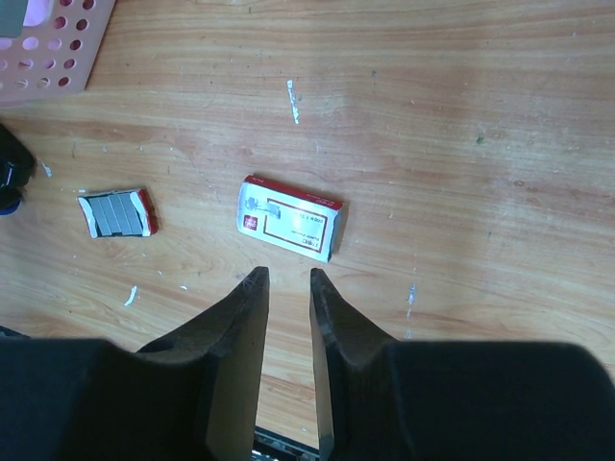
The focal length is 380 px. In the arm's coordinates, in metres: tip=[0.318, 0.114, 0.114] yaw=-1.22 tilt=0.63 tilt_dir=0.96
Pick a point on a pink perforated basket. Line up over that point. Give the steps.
Pink perforated basket: at (45, 62)
Spot straight below the gripper: (355, 206)
Error right in the picture ≈ -0.199 m
Error up in the picture ≈ 0.085 m
Picture right, in the arm's axes = (cos(yaw), sin(yaw)) = (cos(-1.22), sin(-1.22)) = (0.344, -0.939)
Picture up, in the arm's axes = (-sin(yaw), cos(yaw)) = (0.939, 0.344)
Move = error right · picture right + error up · picture up = -0.199 · (0.344, -0.939) + 0.085 · (0.939, 0.344) = (0.011, 0.216) m
Goal = tip + move = (0.318, 0.114) + (0.011, 0.216) = (0.329, 0.330) m
Length of the move = √(0.011² + 0.216²) = 0.216 m
Lined up to begin with (within 0.02 m)? 0.216 ≥ 0.02, so no
